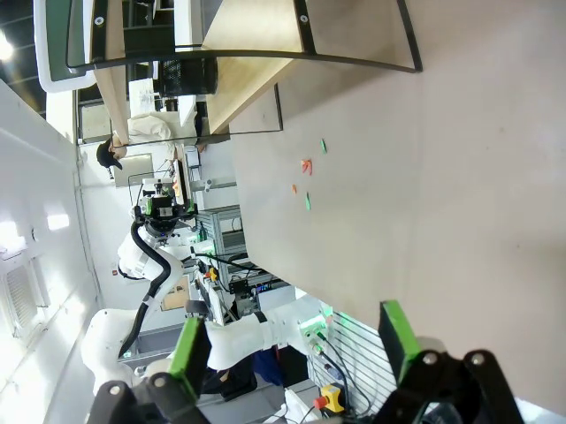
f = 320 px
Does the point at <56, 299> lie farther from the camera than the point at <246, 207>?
yes
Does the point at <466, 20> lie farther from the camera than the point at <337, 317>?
no
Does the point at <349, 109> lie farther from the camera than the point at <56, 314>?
no
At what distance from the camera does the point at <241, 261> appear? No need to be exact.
2.74m
